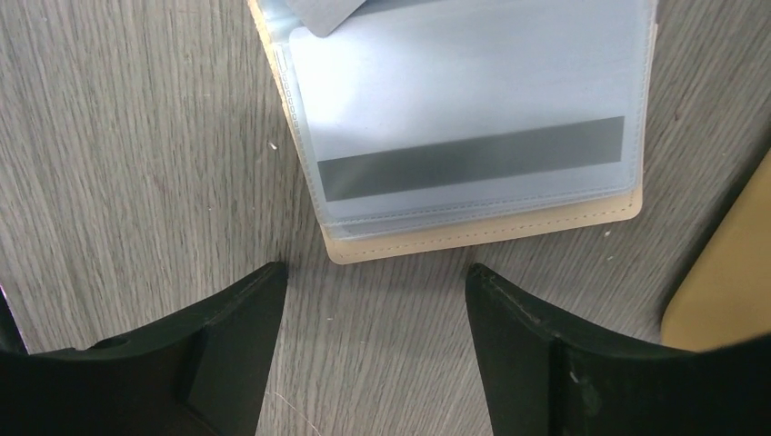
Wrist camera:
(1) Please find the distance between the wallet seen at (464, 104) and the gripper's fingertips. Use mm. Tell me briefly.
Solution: From the end effector fingertips to the wallet seen at (464, 104) it is 72 millimeters.
